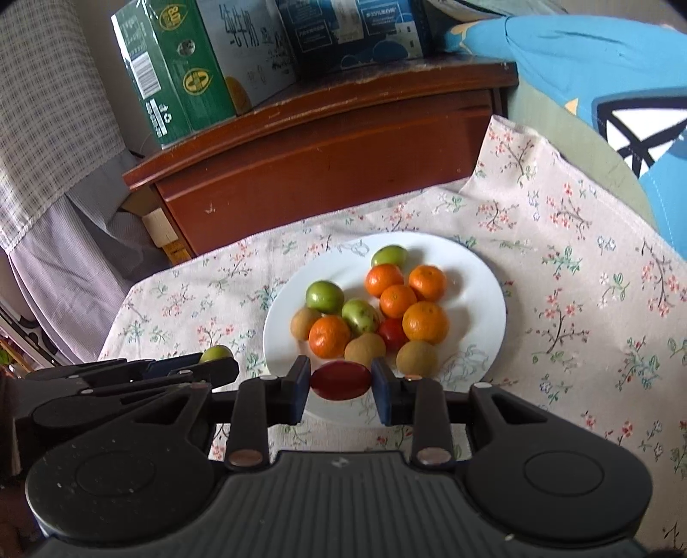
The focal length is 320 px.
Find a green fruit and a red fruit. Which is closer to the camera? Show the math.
Green fruit: pixel (323, 295), depth ≈ 26.8 cm
Red fruit: pixel (339, 380), depth ≈ 13.2 cm
Depths: 13.2 < 26.8
Closer to the camera: red fruit
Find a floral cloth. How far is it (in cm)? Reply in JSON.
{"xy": [595, 347], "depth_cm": 18.4}
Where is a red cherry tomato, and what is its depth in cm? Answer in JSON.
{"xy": [390, 330], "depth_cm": 23.6}
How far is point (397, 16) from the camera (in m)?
0.36
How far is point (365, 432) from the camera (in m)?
0.20
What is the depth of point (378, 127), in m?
0.32
